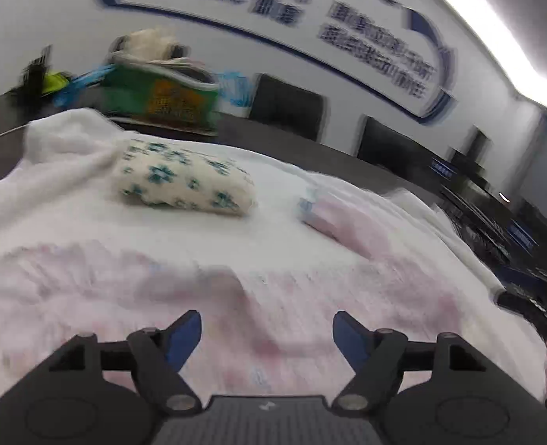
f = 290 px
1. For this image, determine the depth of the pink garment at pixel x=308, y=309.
0.296 m.
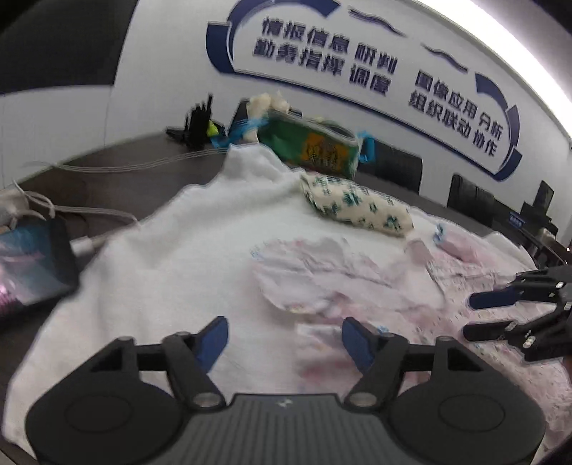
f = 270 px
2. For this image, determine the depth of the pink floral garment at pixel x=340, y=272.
0.257 m.
